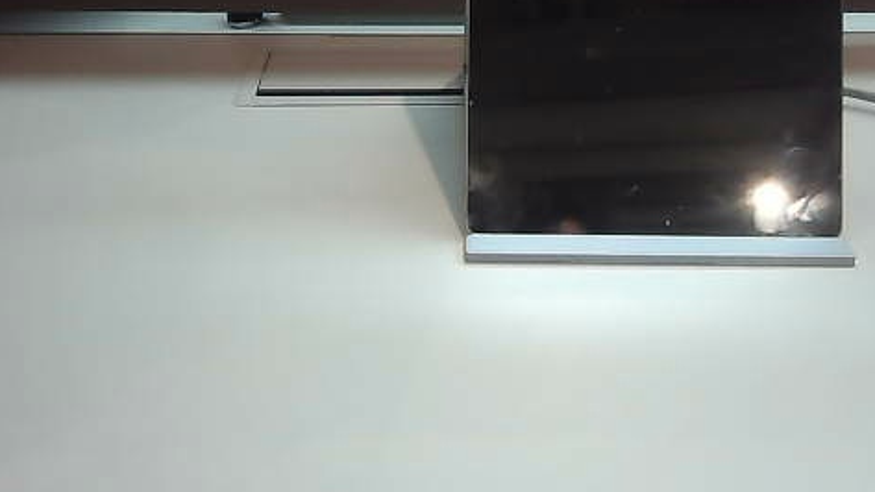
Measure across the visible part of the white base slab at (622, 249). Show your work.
Physical size ≈ 19.7 cm
Edges: (467, 247), (851, 252)
Size in pixels = √((851 − 467)² + (252 − 247)²) = 384 px
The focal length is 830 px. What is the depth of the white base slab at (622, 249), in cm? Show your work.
Depth = focal length × physical size / size in pixels = 830 × 19.7 / 384 = 42.6 cm
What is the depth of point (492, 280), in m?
0.41
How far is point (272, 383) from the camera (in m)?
0.34
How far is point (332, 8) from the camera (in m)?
0.72
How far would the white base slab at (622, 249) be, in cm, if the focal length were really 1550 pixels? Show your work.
Depth = focal length × physical size / size in pixels = 1550 × 19.7 / 384 = 79.5 cm
